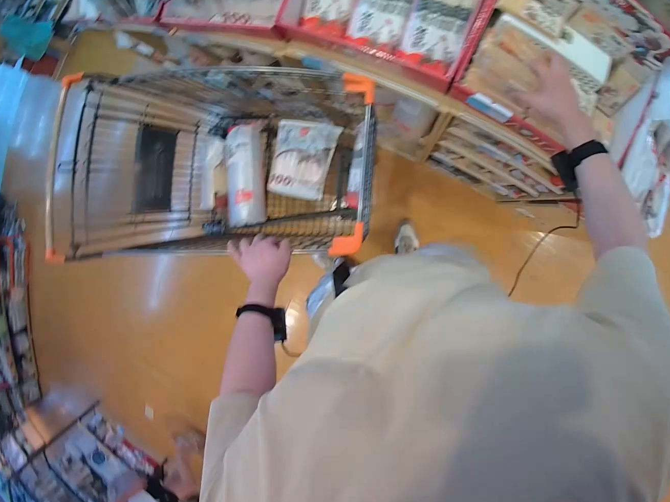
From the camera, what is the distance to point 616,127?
0.45 metres

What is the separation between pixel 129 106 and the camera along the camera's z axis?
71.7cm

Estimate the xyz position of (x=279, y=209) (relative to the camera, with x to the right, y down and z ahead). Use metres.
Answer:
(-0.196, -0.144, 1.085)

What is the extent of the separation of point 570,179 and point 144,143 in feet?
3.54

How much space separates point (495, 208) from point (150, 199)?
1.34 m

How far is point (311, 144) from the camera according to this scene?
961mm

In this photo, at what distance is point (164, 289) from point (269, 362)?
1.55 metres

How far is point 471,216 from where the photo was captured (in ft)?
4.28

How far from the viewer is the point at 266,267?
0.58m

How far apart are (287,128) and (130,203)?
1.843ft

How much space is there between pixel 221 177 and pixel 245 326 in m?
0.67

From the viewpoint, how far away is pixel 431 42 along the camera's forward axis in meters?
0.51

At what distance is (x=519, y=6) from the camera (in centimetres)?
38.3

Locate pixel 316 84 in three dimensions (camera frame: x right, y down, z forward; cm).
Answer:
(-8.2, -59.9, 102.9)

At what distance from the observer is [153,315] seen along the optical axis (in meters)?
1.78

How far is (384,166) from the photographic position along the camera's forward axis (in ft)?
4.63

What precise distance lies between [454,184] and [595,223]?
101.0 cm

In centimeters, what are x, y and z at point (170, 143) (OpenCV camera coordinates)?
(-55.2, -34.7, 89.4)
